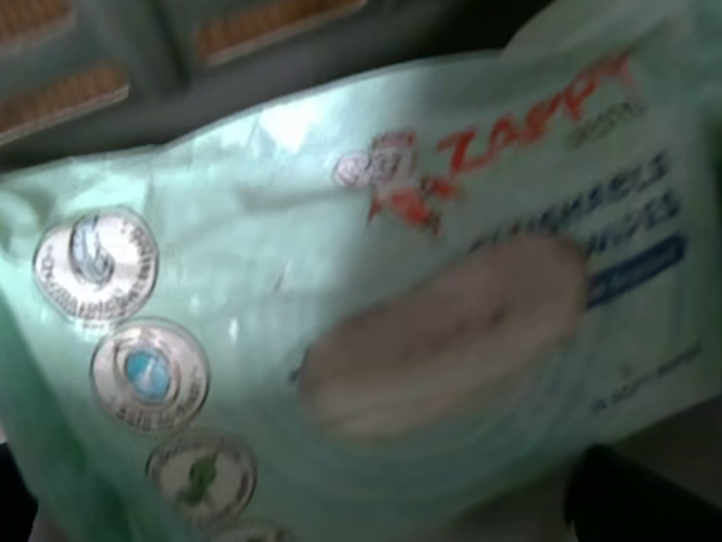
I'd like the distance from the camera to pixel (460, 277).
[A] 7.9 cm [B] 5.1 cm [C] 3.4 cm [D] 2.2 cm
=> A
What's the distance from my viewpoint to pixel (424, 539)?
[A] 16.2 cm [B] 10.1 cm
=> B
Next, the distance between pixel (446, 351) and pixel (512, 346).
[A] 2.1 cm [B] 1.0 cm
=> B
At what distance from the camera does pixel (656, 127) appear?
[A] 4.4 cm [B] 8.3 cm
=> B
